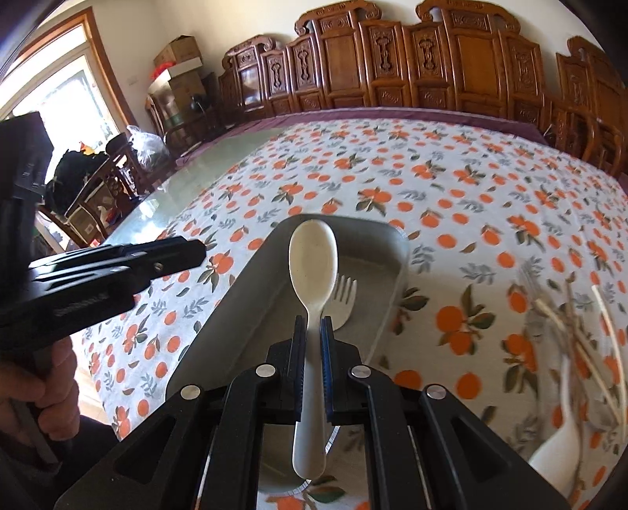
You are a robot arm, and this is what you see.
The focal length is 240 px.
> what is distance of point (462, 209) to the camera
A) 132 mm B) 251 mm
B
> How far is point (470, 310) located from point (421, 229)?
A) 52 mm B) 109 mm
B
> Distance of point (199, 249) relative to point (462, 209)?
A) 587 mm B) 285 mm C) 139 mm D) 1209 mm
B
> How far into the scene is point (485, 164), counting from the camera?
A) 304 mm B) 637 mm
A
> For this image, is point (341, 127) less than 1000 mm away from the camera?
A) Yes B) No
A
